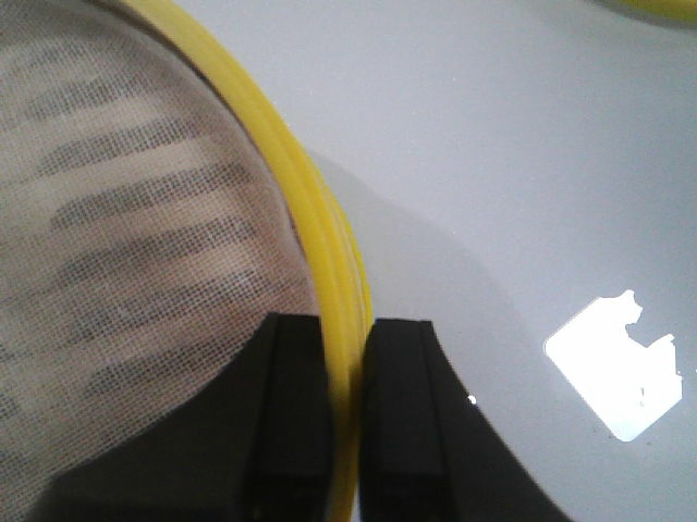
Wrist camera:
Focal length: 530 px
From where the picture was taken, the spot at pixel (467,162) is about 9.3 inches away.
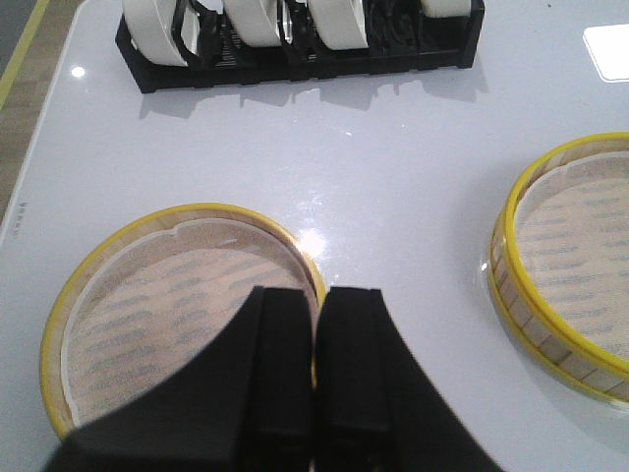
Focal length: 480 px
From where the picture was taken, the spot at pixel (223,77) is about 23.0 inches away.
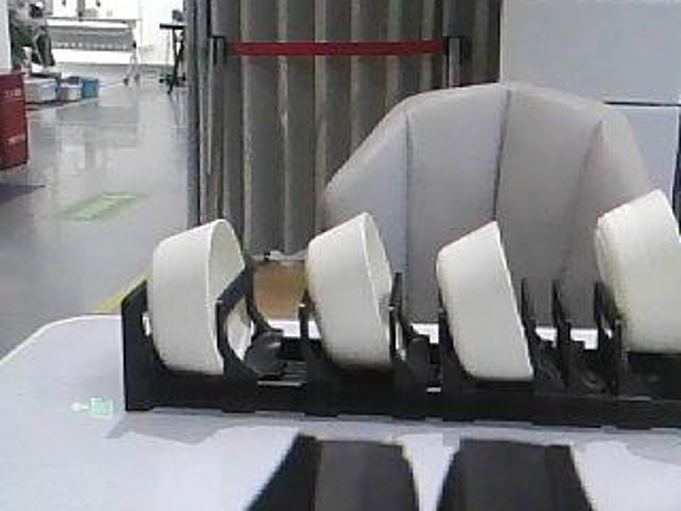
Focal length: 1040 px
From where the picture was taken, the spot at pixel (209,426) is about 27.7 inches away.
